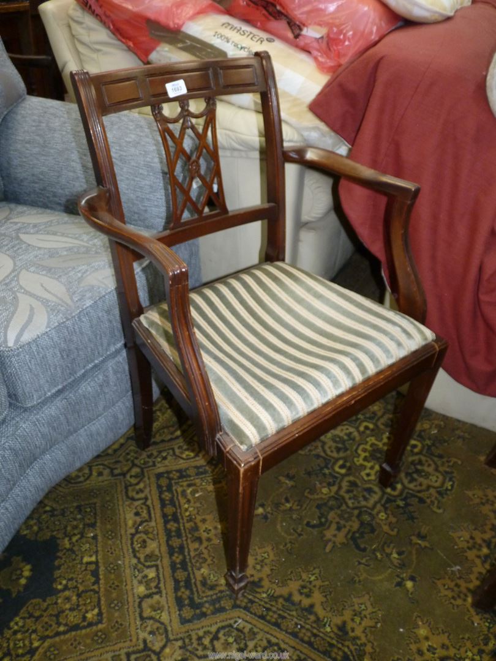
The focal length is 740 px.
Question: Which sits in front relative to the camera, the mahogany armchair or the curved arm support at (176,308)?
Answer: The curved arm support.

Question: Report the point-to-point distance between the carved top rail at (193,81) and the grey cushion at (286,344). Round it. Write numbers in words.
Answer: Two feet.

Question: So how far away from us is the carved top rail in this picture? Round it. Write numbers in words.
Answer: Five feet.

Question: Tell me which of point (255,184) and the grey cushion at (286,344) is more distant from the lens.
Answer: Point (255,184).

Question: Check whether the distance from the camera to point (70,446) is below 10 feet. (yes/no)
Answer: Yes.

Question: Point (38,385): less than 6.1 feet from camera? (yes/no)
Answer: Yes.

